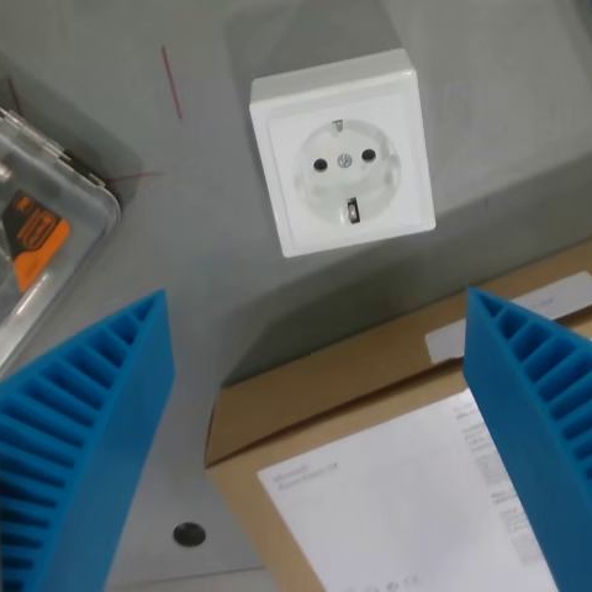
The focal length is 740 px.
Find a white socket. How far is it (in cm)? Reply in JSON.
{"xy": [337, 126], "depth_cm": 27.3}
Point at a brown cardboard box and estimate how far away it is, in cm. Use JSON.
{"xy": [375, 376], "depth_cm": 31.5}
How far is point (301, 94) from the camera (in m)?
0.267
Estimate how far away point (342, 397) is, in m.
0.313
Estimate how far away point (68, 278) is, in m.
0.323
